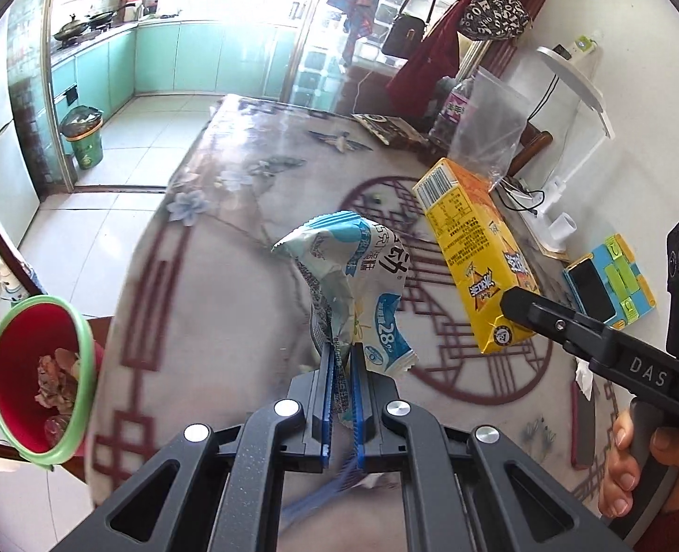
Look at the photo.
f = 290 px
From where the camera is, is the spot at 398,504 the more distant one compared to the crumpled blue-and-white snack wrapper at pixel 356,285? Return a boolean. True
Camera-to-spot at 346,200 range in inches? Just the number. 16.8
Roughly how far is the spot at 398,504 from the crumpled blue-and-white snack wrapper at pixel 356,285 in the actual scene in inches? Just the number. 9.2
